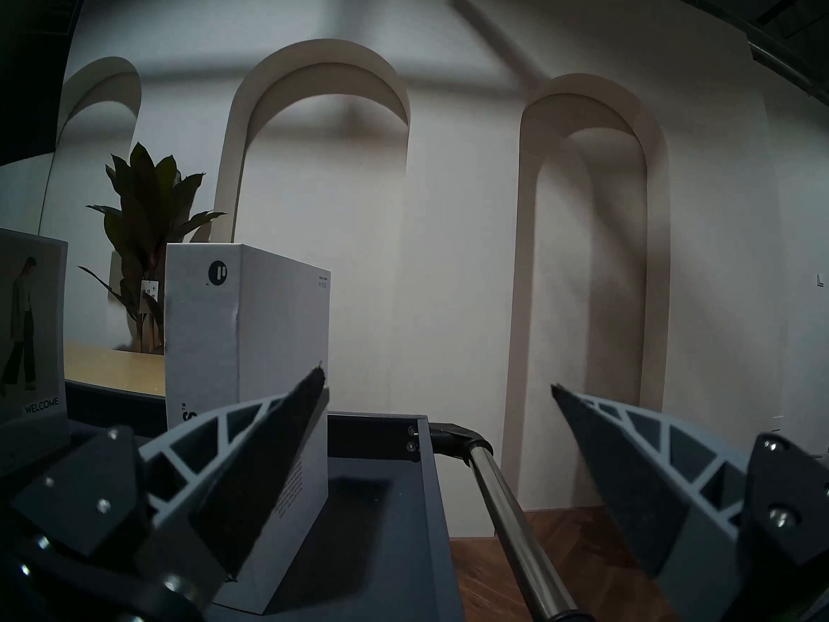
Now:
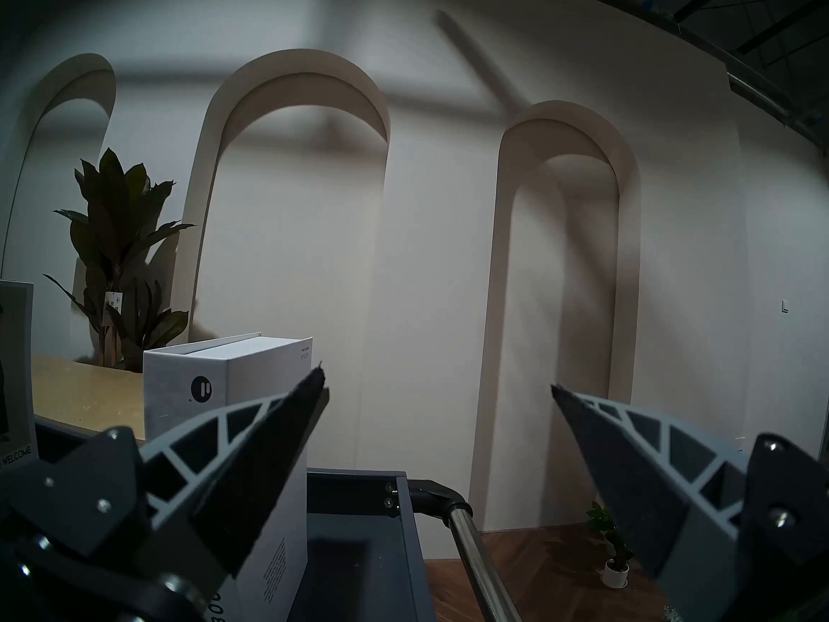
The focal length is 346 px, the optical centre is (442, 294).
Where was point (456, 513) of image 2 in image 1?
[476, 450]
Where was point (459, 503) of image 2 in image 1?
[479, 440]
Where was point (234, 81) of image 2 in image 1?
[256, 75]
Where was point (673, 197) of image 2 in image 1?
[702, 168]
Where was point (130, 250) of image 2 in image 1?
[164, 240]
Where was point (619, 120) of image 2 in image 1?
[641, 91]
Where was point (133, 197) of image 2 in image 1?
[165, 189]
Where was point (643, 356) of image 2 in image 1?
[676, 331]
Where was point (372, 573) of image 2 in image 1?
[391, 507]
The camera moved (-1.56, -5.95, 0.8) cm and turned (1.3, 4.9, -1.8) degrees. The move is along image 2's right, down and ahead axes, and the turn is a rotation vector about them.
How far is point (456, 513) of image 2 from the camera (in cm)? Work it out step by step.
Match in image 1: (476, 450)
Lens distortion: too large to triangulate
Depth ≈ 36.0 cm
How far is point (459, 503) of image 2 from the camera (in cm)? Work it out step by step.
Match in image 1: (479, 440)
Lens distortion: too large to triangulate
Depth ≈ 37.0 cm
